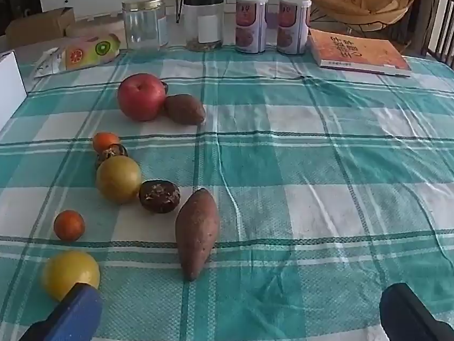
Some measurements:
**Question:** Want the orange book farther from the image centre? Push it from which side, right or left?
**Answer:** left

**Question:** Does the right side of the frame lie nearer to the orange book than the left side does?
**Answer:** yes

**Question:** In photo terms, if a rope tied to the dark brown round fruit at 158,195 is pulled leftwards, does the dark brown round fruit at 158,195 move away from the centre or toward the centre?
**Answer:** away from the centre

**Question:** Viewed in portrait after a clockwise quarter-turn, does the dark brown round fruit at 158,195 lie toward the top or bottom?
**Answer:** top

